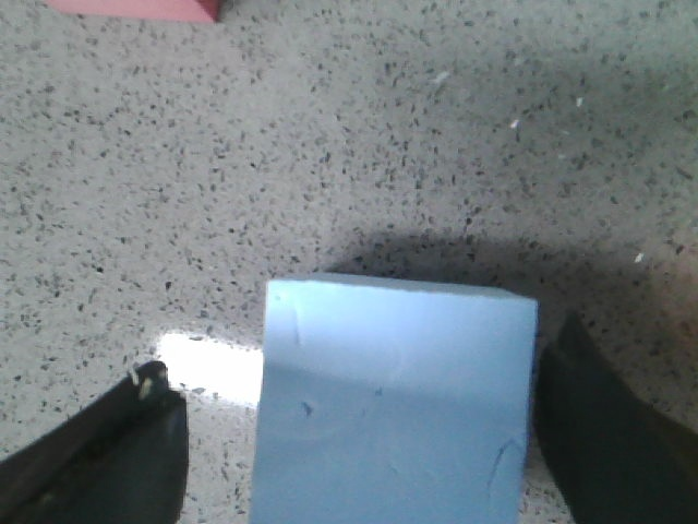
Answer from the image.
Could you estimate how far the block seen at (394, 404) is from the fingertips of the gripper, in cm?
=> Around 0.8 centimetres.
